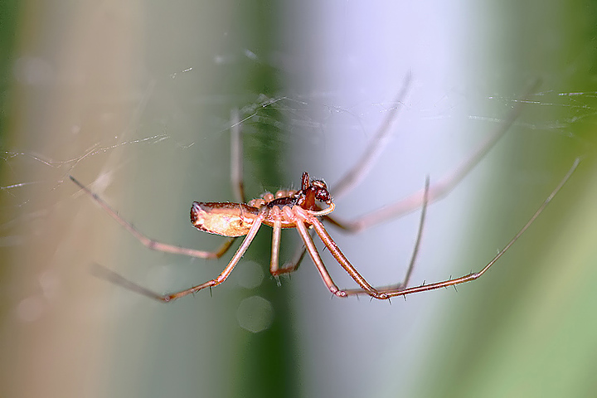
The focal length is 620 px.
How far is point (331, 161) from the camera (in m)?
0.026
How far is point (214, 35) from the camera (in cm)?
2.3
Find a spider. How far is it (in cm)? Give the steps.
Position in the image: (310, 219)
Endpoints: (99, 269), (571, 173)
Apparent span = √((571 − 99)² + (269 − 173)²) = 482 px
Real span ≈ 1.9 cm
Distance from the camera = focal length × real span ÷ apparent span = 620 × 1.9 ÷ 482 = 2.4 cm
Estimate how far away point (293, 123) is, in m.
0.025
